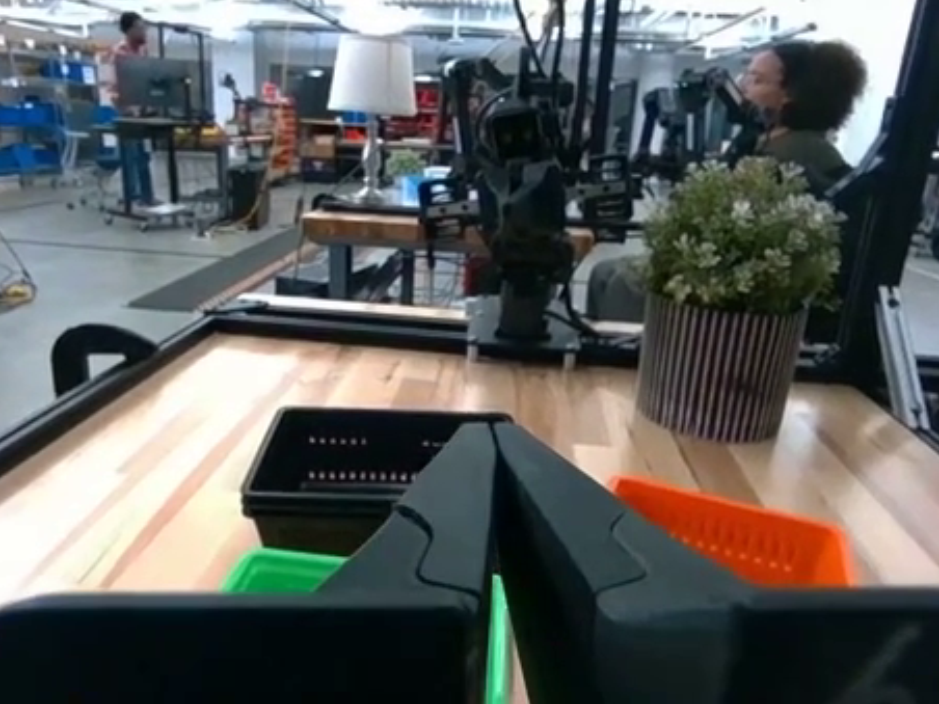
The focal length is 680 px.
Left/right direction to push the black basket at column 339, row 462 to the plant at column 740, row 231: right.
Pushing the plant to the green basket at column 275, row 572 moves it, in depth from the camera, closer
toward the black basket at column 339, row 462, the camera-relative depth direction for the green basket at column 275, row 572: farther
